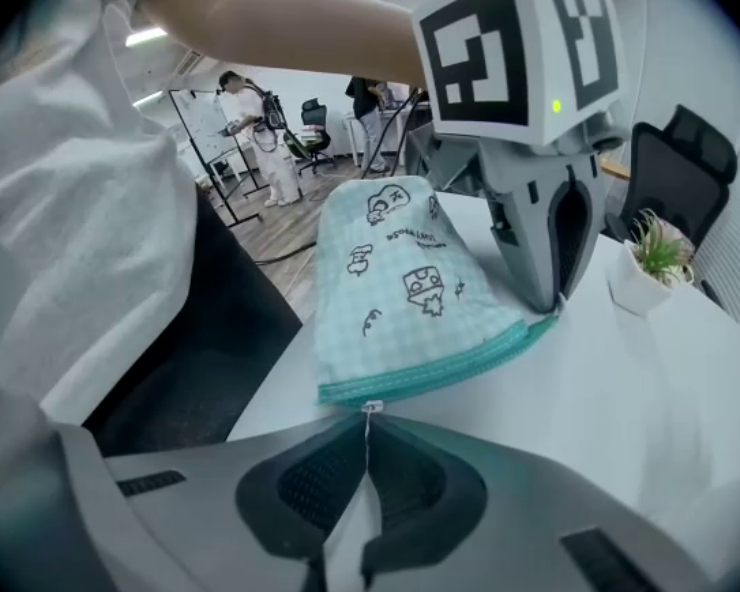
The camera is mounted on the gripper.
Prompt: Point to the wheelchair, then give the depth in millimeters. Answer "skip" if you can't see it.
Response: skip

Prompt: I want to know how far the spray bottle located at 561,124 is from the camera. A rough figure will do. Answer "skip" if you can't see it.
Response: skip

